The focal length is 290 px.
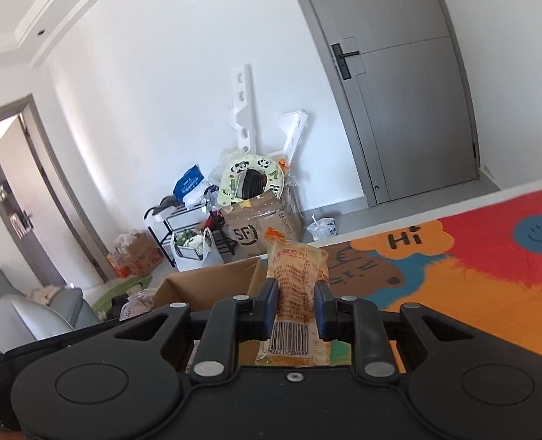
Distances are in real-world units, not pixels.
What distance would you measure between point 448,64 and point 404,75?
0.995 ft

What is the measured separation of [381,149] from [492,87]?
2.646 ft

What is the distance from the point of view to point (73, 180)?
7.256ft

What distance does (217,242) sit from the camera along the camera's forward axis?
2.002 meters

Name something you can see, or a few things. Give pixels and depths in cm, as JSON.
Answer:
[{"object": "colourful cartoon mat", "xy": [482, 271], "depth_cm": 28.4}, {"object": "long orange snack packet", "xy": [299, 282], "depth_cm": 13.2}, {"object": "cardboard box", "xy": [213, 282], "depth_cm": 35.7}]

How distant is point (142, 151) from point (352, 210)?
162.3cm

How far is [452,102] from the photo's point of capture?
1.427 meters

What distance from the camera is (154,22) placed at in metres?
1.535

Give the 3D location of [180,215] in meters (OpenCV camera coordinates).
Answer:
(-0.666, -0.034, 2.068)

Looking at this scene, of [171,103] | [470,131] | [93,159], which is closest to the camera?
[470,131]

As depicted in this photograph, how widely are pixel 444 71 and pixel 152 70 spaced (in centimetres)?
190.0

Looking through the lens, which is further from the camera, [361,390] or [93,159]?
[93,159]

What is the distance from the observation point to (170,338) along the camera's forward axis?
0.236 feet

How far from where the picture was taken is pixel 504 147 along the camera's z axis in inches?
44.69

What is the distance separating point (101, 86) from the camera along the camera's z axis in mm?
1831

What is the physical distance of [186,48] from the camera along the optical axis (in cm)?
160.4

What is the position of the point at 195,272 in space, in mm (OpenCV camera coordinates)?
(-97, 67, 359)

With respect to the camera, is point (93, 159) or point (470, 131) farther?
point (93, 159)
